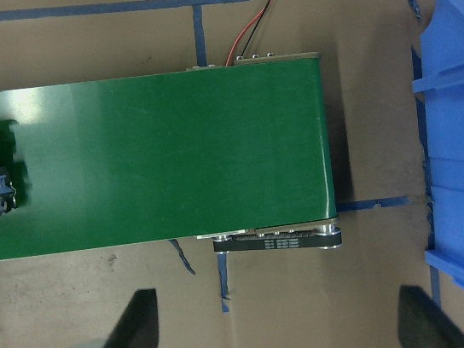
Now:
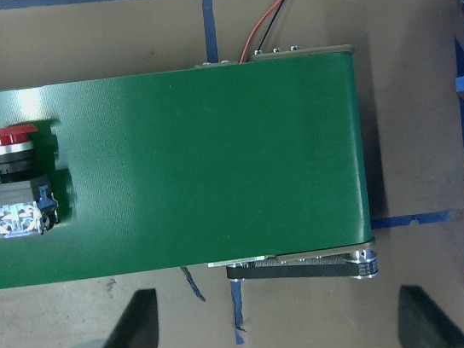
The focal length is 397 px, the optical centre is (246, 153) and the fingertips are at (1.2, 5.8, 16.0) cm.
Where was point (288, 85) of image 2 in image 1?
[262, 87]
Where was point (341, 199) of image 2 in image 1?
[308, 181]
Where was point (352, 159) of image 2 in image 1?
[319, 149]
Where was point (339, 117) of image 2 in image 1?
[307, 114]
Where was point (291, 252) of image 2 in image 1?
[264, 226]
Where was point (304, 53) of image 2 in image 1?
[279, 59]
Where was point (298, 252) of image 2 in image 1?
[273, 227]
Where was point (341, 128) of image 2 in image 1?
[309, 123]
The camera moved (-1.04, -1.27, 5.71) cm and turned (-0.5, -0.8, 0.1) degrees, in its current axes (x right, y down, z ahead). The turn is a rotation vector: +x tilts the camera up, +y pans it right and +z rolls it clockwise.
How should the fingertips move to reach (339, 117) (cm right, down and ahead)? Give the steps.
In image 1: (307, 114)
Lens distortion: small
Corrected for the turn = (307, 114) rotated by (0.5, 0.8, -0.1) degrees = (313, 110)
Disparity in x = 313 - 339 = -26 px
Pixels from centre = 313 - 246 = 67 px
Depth = (focal length * move right - pixels from centre * move ahead) / disparity = (397 * (-1.04) - 67 * 5.71) / (-26) = (-412.88 - 382.57) / (-26) = -795.45 / (-26) = 30.6 cm
Right of the camera = (x - centre x) * depth / focal length = (339 - 246) * 30.6 / 397 = 7.2 cm
Down from the camera = (y - centre y) * depth / focal length = (117 - 153) * 30.6 / 397 = -2.8 cm
Offset = (right, down, depth) - fingertips = (7.2, -2.8, 30.6) - (1.2, 5.8, 16.0) = (6.0, -8.6, 14.6) cm
Would the fingertips close on that exact spot? no
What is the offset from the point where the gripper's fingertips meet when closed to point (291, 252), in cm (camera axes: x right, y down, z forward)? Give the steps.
In image 1: (264, 226)
Lens distortion: small
Corrected for the turn = (264, 226) rotated by (0.5, 0.8, -0.1) degrees = (270, 222)
Disparity in y = 222 - 252 = -30 px
Pixels from centre = 222 - 153 = 69 px
Depth = (focal length * move down - pixels from centre * move ahead) / disparity = (397 * (-1.27) - 69 * 5.71) / (-30) = (-504.19 - 393.99) / (-30) = -898.18 / (-30) = 29.9 cm
Right of the camera = (x - centre x) * depth / focal length = (291 - 246) * 29.9 / 397 = 3.4 cm
Down from the camera = (y - centre y) * depth / focal length = (252 - 153) * 29.9 / 397 = 7.5 cm
Offset = (right, down, depth) - fingertips = (3.4, 7.5, 29.9) - (1.2, 5.8, 16.0) = (2.2, 1.7, 13.9) cm
Would the fingertips close on that exact spot? no
